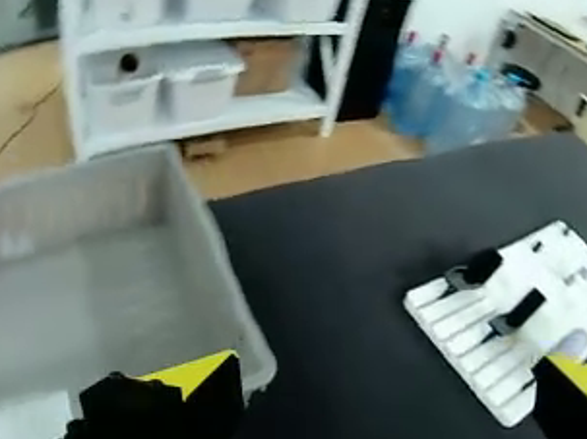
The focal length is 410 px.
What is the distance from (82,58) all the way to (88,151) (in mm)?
367

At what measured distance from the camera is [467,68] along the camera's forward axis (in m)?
1.889

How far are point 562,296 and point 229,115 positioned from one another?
1558mm

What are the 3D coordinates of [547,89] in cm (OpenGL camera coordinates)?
(199.3, 106.4, -269.5)

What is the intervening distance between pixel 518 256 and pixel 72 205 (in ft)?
1.571

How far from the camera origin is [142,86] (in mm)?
1420

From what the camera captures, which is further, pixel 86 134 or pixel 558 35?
pixel 558 35

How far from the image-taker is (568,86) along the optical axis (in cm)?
250.8

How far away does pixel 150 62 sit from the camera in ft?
4.860

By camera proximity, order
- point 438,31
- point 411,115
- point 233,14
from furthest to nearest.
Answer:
point 438,31, point 411,115, point 233,14

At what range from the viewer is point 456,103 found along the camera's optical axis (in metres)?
1.744

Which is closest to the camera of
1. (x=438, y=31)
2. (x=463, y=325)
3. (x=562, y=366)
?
(x=562, y=366)

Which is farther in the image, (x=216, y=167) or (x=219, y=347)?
(x=216, y=167)

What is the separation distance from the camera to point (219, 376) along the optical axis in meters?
0.101

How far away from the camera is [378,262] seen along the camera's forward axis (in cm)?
40.1

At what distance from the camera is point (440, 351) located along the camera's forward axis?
32.7 cm

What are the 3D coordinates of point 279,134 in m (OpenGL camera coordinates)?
(-0.072, 0.407, -1.943)

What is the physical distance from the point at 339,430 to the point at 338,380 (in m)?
0.043

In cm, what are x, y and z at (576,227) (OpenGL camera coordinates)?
(39.8, -1.3, -47.9)

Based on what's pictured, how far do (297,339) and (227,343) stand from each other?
6.6cm

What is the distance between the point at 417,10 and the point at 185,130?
4.978ft

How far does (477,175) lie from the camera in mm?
545

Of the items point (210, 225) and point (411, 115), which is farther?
point (411, 115)
